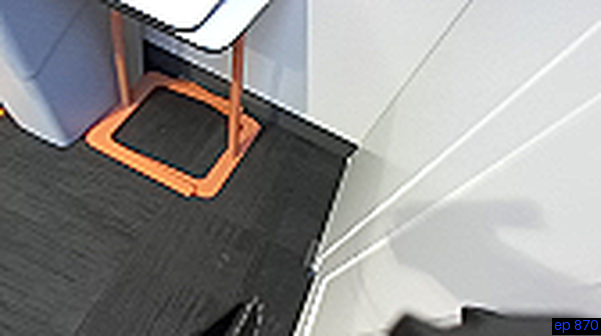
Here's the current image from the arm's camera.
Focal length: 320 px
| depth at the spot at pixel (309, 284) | 107.3 cm |
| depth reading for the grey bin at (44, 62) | 80.3 cm |
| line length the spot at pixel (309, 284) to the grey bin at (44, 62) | 97.7 cm |
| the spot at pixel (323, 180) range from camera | 132.0 cm |
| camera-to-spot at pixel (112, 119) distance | 112.4 cm |
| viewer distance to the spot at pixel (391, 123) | 101.5 cm |
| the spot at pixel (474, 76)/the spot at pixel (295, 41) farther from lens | the spot at pixel (295, 41) |
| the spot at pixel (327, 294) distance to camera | 88.5 cm |
